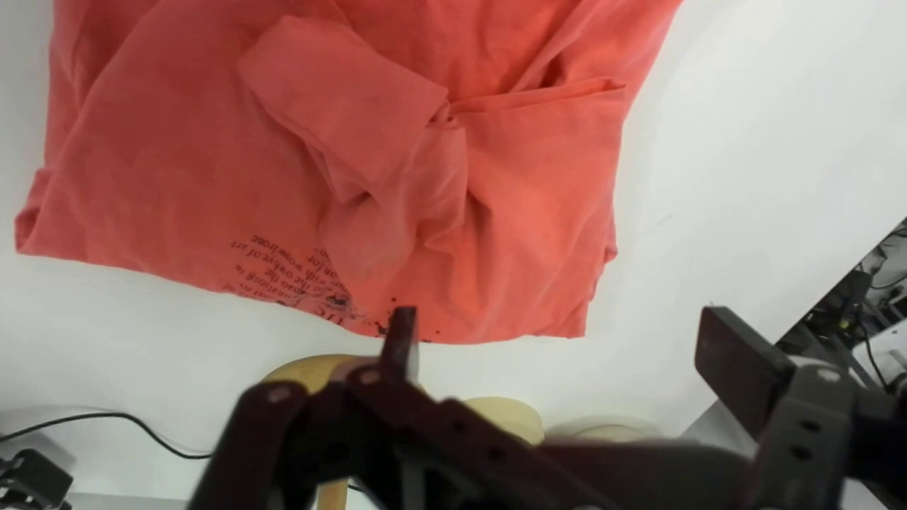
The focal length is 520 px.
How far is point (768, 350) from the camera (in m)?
0.127
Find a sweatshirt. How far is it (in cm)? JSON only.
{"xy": [454, 283], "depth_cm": 35.4}
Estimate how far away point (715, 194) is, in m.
0.359
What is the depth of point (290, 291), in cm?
37.6
